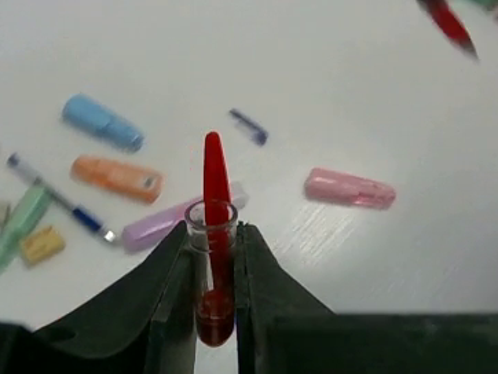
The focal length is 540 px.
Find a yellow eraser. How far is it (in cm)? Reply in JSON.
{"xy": [43, 245], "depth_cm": 45.8}
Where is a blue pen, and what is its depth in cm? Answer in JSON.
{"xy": [15, 162], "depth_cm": 50.3}
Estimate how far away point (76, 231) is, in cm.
47.9
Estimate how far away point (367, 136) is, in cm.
55.5
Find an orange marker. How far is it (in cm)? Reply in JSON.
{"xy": [138, 183], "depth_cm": 49.4}
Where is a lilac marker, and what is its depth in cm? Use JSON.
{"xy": [141, 235], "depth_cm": 46.8}
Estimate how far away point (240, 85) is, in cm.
57.0
